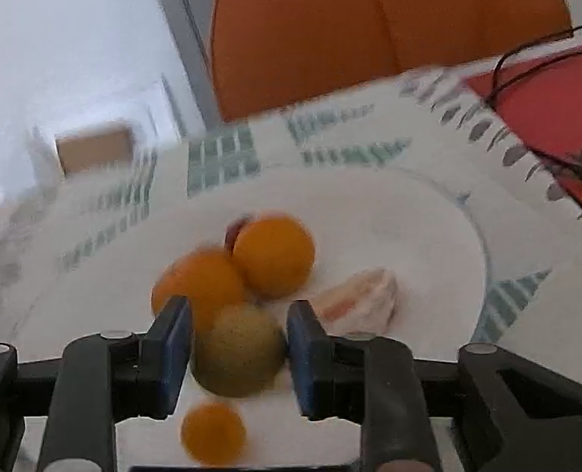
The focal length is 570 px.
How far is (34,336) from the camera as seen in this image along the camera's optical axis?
24.2 cm

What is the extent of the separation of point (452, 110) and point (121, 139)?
146.6 centimetres

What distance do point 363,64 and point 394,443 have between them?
2.294 feet

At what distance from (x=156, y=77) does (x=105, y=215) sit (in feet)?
4.426

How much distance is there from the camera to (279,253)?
256 mm

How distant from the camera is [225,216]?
0.306m

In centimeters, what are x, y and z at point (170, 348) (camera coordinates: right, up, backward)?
(-2.2, -2.2, -10.5)

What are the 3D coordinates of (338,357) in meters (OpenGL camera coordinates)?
(0.009, -0.023, -0.103)

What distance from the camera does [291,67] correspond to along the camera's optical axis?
682 millimetres

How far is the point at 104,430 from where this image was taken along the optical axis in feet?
0.221

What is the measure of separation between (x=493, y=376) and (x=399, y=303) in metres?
0.147

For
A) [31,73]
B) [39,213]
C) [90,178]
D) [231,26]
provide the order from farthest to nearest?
[31,73] > [231,26] > [90,178] > [39,213]

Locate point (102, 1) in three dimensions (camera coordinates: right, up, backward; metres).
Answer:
(-0.556, 0.691, -1.517)

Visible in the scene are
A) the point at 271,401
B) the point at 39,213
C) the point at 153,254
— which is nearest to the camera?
the point at 271,401

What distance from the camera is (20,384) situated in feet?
0.280

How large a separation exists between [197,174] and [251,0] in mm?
344

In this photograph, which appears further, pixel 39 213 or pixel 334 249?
pixel 39 213

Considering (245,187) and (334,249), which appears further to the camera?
(245,187)

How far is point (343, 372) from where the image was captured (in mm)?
99

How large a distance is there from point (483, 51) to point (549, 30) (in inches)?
3.79

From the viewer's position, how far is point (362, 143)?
1.307ft

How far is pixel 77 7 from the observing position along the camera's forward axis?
1.516 metres

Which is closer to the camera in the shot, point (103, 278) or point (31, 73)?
point (103, 278)
